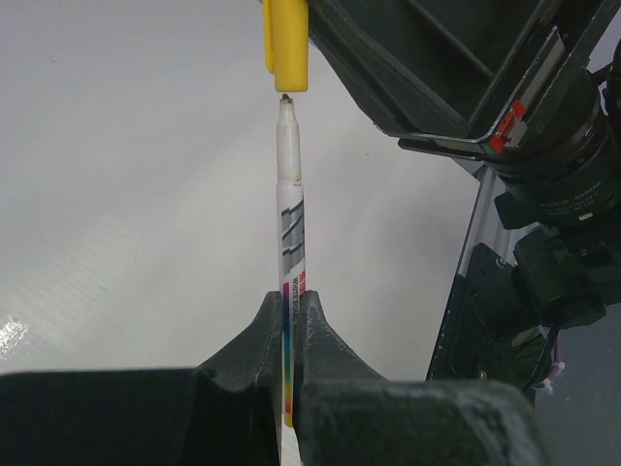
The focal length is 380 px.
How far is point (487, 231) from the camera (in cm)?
52.8
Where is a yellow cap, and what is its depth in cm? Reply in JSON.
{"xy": [285, 16], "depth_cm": 11.6}
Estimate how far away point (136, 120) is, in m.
0.353
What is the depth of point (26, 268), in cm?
25.0
